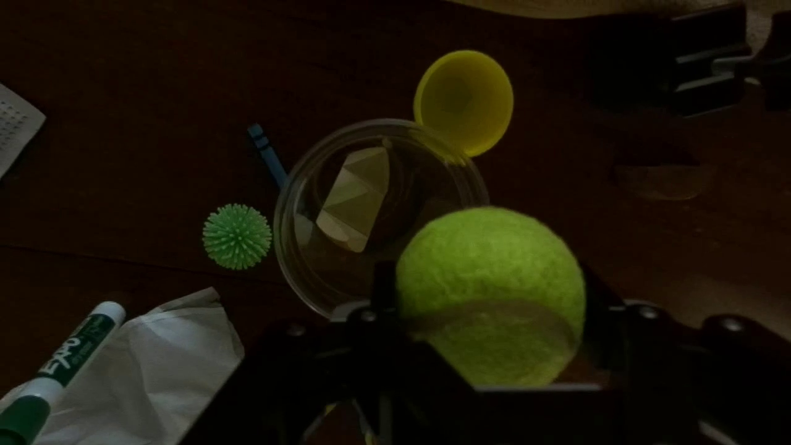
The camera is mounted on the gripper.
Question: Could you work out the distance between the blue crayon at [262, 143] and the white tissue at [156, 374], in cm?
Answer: 16.4 centimeters

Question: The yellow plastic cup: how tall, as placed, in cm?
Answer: 3.1 centimeters

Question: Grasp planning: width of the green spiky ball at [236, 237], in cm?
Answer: 3.8 centimeters

